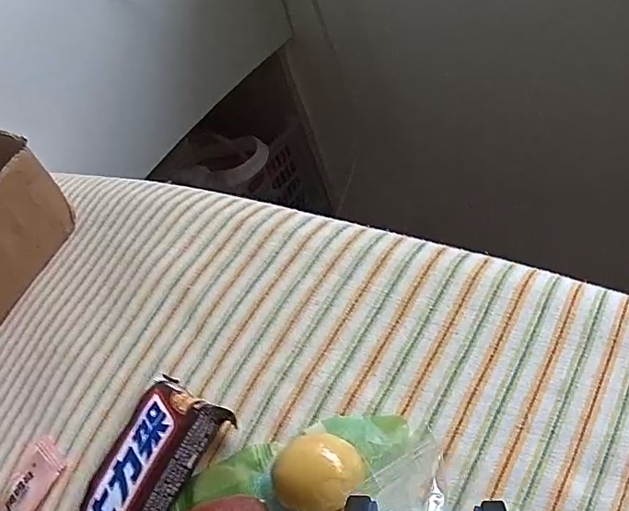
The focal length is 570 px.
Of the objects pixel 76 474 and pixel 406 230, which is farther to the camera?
pixel 406 230

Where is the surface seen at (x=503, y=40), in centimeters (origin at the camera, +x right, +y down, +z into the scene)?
(17.5, -22.1, 51.7)

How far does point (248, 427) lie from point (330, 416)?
0.098ft

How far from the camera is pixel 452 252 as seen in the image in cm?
21.3

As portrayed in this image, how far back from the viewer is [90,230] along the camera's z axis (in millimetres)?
304

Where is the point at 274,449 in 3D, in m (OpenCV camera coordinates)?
(-0.014, 0.063, 0.180)

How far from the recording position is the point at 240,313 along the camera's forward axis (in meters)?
0.225

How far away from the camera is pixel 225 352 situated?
0.702 ft

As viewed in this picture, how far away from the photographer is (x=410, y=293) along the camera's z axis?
0.205 m

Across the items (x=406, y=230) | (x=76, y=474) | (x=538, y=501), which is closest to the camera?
(x=538, y=501)

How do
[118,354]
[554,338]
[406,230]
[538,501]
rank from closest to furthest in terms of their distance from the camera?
[538,501] < [554,338] < [118,354] < [406,230]

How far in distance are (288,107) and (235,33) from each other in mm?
166

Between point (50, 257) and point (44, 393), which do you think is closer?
point (44, 393)

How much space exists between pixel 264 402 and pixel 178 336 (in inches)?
2.14

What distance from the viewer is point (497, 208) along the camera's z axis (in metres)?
0.690

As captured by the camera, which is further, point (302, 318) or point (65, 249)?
point (65, 249)

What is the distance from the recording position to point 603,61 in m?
0.465

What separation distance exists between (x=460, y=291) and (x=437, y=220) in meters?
0.590

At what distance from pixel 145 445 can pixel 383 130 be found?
59.4cm

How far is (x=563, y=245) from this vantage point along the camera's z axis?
667 mm

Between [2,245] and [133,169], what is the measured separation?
0.979ft

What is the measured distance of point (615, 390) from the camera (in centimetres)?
15.6

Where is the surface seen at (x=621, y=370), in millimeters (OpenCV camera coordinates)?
(98, 34, 160)
